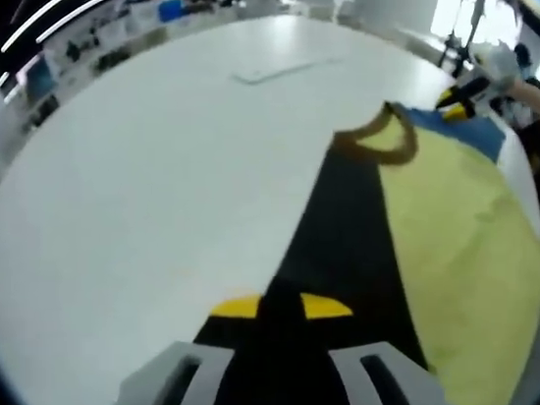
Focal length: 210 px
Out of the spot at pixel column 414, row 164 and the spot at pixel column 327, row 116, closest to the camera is the spot at pixel column 414, row 164.
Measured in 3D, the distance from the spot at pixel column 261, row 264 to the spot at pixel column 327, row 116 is 17.9 centimeters.
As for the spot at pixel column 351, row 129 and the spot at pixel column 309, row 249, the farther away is the spot at pixel column 351, row 129.
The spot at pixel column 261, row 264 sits 13.4 centimeters from the camera.
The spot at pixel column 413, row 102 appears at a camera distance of 26.1 centimeters.
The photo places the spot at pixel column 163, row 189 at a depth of 16.8 centimeters.
